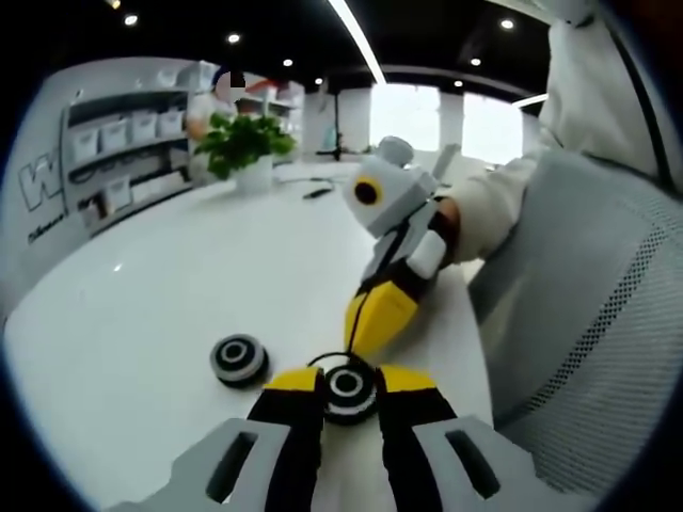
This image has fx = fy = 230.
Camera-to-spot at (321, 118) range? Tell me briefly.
Close to 4.46 m.
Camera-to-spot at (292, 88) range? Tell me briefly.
Close to 3.50 m.
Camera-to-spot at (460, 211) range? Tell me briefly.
Close to 0.20 m.
